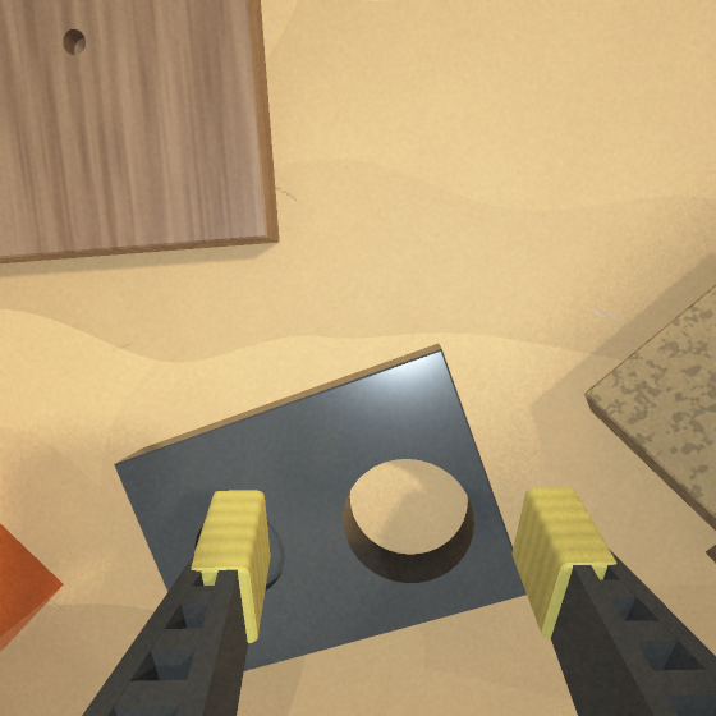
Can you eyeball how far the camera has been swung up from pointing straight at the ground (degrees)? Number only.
9

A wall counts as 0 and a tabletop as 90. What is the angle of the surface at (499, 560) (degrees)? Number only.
90

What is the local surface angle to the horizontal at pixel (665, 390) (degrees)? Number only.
35

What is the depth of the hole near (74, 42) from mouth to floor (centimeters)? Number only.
0.4

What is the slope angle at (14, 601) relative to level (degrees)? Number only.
90

